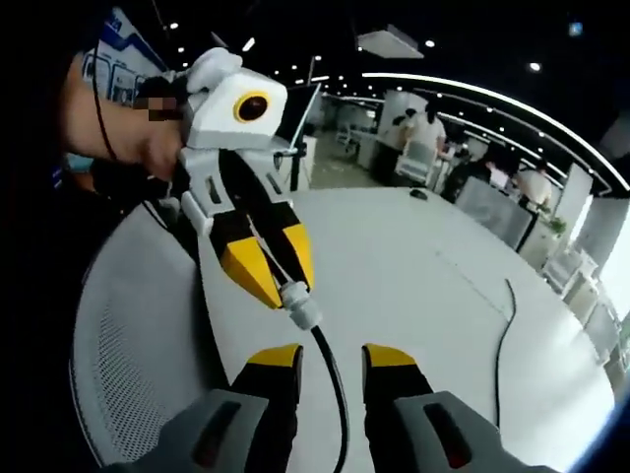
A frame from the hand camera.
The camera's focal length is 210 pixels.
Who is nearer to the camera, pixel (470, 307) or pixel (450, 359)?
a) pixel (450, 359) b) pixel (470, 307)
a)
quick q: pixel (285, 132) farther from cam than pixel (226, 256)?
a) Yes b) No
a)
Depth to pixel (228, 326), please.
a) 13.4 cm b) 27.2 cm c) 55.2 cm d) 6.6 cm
b)
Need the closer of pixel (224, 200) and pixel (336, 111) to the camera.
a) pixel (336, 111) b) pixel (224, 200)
b)
